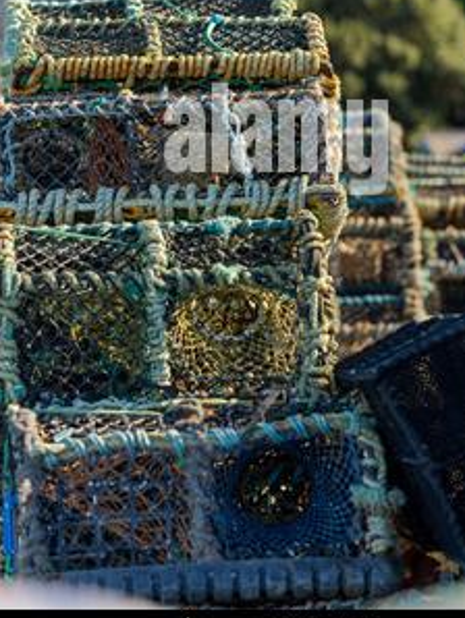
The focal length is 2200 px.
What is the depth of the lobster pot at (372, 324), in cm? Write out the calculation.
Edge pixels: (339, 321), (407, 321)
Physical size ~ 21.3 cm
Apparent size = 407 - 339 = 68 px
Depth = focal length * physical size / apparent size = 2200 * 21.3 / 68 = 689.1 cm
